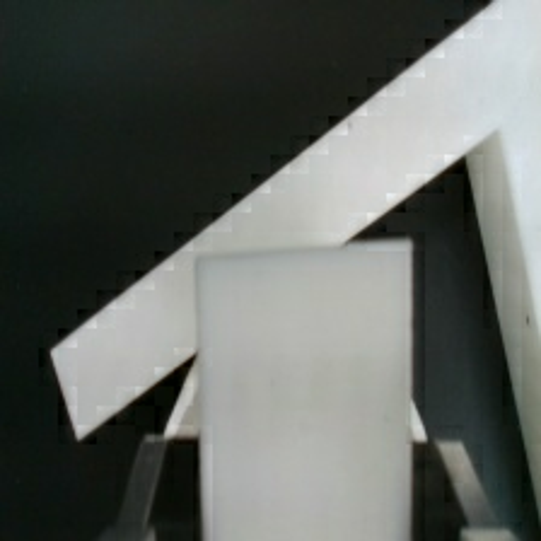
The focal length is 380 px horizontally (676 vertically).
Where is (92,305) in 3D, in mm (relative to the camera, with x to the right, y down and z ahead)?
(-77, 9, 162)

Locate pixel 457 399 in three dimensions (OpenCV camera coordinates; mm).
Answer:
(74, 31, 156)

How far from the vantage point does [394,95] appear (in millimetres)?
119

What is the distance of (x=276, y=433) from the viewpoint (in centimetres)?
7.1

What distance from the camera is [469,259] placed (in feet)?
0.49

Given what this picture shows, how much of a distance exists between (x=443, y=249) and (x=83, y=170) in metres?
0.15

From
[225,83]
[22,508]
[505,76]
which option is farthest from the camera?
[22,508]

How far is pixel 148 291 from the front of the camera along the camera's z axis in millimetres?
129

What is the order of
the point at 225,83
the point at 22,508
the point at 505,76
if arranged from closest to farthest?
the point at 505,76 → the point at 225,83 → the point at 22,508

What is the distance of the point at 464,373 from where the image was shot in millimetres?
155

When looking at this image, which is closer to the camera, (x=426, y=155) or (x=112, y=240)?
(x=426, y=155)

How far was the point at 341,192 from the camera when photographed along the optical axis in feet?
0.40

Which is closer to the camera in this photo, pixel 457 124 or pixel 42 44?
pixel 457 124

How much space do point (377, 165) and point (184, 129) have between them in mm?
77

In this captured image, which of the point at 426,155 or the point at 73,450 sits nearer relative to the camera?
the point at 426,155

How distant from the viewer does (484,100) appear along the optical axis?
0.12m

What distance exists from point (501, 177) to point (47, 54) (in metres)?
0.17

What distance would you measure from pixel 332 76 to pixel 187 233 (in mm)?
68

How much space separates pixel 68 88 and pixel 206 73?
0.06 metres

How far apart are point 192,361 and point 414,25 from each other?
115 mm

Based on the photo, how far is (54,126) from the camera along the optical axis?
156 millimetres

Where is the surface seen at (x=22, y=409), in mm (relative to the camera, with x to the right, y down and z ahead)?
(-111, 35, 168)

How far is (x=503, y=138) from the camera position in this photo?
11.8 cm
